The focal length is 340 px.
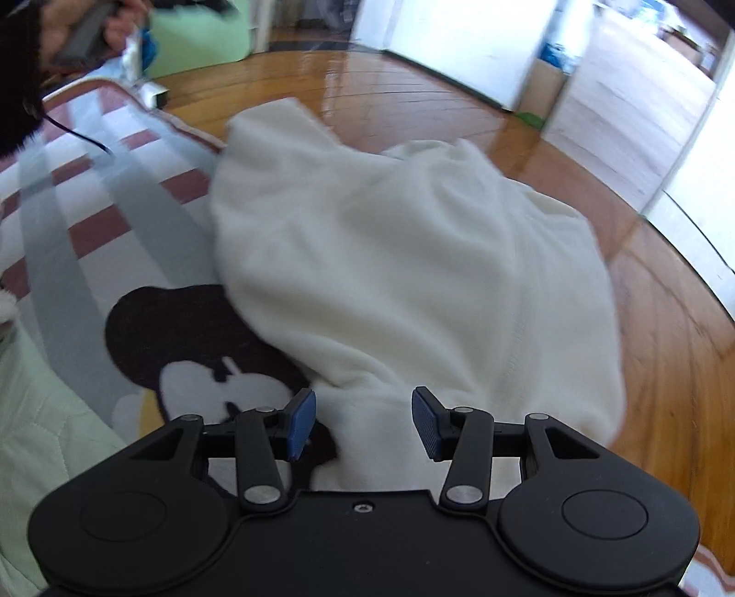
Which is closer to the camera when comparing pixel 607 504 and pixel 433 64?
pixel 607 504

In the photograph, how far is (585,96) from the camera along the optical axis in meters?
0.749

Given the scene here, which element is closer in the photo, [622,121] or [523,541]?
[523,541]

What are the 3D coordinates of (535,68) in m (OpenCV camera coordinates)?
(0.607, -0.878, 0.836)

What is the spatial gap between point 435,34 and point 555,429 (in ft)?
4.997

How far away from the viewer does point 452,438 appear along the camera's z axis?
0.298ft

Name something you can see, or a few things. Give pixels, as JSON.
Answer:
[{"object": "wooden floor", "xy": [666, 322]}, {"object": "pale green quilted cloth", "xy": [36, 440]}, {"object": "striped rug", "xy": [93, 192]}, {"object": "white fleece garment", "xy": [390, 256]}, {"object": "green cushion", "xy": [202, 36]}]

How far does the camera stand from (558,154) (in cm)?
94.5

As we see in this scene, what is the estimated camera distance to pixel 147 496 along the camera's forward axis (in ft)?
0.167

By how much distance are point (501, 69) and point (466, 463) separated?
1.357m

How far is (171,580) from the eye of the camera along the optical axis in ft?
0.110

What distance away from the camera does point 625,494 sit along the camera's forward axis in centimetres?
4.7

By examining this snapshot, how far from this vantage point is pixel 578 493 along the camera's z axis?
0.052 metres

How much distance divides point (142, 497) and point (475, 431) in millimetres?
79

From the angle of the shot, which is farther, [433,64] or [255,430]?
[433,64]

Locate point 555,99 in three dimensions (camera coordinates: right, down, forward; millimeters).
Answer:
(667, -765, 859)

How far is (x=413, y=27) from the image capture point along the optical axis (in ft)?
3.433

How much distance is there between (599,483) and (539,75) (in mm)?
1317
